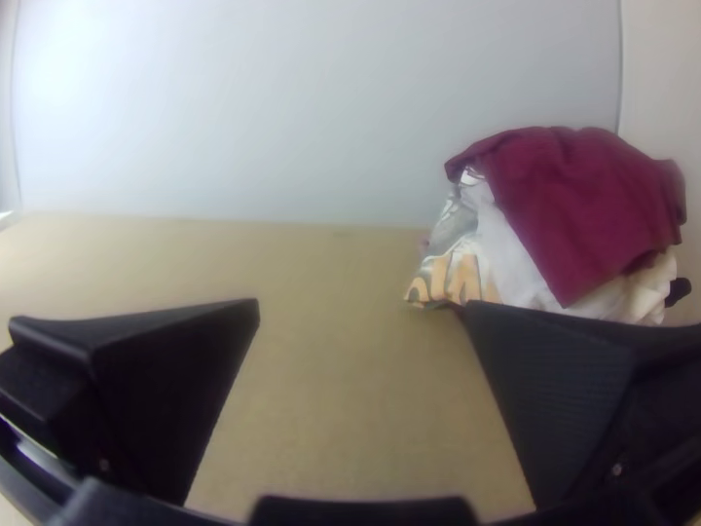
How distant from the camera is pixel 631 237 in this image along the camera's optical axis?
0.168 meters

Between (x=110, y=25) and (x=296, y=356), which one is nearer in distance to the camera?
(x=296, y=356)

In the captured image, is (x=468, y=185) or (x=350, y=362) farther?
(x=468, y=185)

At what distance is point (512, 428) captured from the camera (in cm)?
7.7

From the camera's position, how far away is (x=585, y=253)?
18.9 cm

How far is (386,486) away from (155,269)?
40.1cm

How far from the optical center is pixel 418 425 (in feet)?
0.732

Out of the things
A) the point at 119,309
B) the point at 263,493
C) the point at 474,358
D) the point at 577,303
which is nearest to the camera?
the point at 263,493

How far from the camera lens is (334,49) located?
53.3cm

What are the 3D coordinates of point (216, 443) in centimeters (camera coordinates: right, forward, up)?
(-9.5, 20.0, -13.1)

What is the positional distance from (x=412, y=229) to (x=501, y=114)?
30.1cm

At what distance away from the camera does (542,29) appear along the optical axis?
0.467 meters

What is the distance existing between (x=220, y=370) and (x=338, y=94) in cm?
59.9

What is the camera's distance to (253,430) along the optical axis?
216 mm

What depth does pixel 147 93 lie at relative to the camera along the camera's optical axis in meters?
0.589

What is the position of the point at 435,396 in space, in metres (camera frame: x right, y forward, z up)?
(0.066, 0.247, -0.109)

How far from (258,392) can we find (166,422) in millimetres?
202

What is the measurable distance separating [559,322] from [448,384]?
218mm

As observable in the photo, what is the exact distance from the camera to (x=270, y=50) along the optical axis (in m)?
0.540

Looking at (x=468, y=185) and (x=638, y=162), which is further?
(x=468, y=185)

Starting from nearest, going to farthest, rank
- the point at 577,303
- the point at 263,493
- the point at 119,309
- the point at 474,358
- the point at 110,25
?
the point at 263,493 → the point at 577,303 → the point at 474,358 → the point at 119,309 → the point at 110,25

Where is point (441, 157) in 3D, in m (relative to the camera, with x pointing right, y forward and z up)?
(0.178, 0.613, 0.204)

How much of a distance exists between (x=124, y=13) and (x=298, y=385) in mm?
892
